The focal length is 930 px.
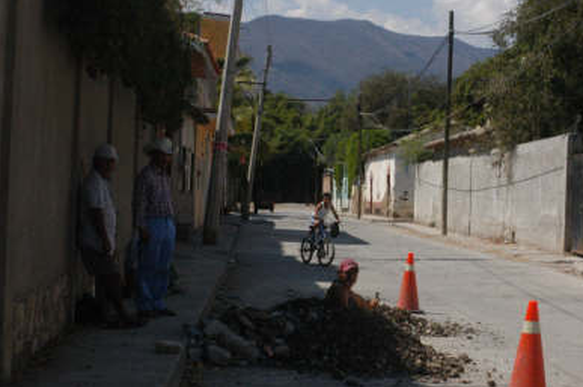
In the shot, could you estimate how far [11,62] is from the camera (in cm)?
595

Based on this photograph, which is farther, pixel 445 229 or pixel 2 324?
pixel 445 229

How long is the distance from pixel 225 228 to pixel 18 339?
86.7 feet

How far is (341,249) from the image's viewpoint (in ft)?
78.5

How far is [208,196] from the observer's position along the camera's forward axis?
2167 cm

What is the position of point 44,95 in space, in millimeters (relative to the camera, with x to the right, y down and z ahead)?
(-1831, -726, 7044)

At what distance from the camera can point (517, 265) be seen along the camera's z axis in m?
20.5

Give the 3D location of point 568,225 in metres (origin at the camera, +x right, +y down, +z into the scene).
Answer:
(7.30, 0.83, 24.17)

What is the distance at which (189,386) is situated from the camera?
24.2 ft

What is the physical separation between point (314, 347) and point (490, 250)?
18709mm

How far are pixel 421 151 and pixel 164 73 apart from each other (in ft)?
132

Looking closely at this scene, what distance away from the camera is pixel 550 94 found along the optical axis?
2996cm

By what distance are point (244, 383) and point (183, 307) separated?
3.01 metres

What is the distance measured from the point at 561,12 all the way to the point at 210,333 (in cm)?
2464

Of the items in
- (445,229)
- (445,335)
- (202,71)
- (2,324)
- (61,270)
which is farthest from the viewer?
(445,229)

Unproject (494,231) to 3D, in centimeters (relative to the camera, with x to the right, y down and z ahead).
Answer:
(715, 132, 3242)

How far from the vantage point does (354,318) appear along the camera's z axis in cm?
878

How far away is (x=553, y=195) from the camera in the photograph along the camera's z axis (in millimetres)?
25184

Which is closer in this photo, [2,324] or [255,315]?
[2,324]

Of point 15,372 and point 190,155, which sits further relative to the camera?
point 190,155

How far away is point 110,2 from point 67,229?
209 cm

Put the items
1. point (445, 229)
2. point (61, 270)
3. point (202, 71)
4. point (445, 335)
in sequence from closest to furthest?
point (61, 270) < point (445, 335) < point (202, 71) < point (445, 229)

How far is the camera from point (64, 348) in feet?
25.0
